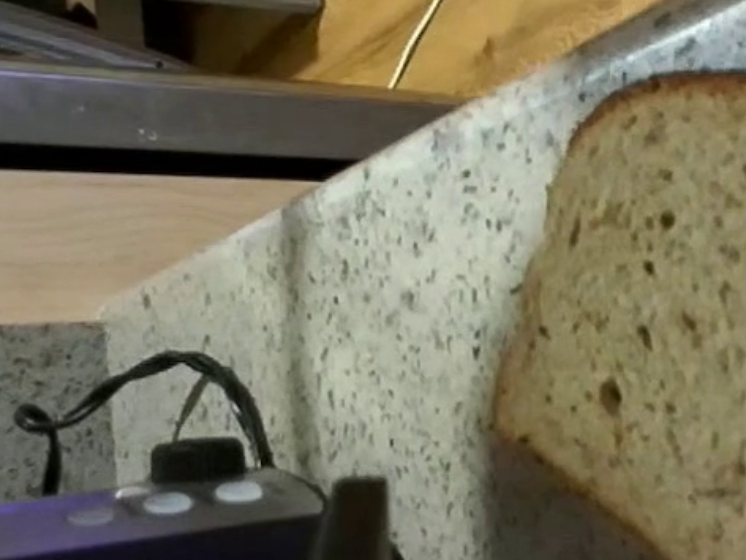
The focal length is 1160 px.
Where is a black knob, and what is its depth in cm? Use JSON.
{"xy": [207, 457], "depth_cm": 33.9}
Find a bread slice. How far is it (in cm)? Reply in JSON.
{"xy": [685, 351], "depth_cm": 19.4}
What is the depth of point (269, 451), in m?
0.384
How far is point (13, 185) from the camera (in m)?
0.585
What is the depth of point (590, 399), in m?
0.218
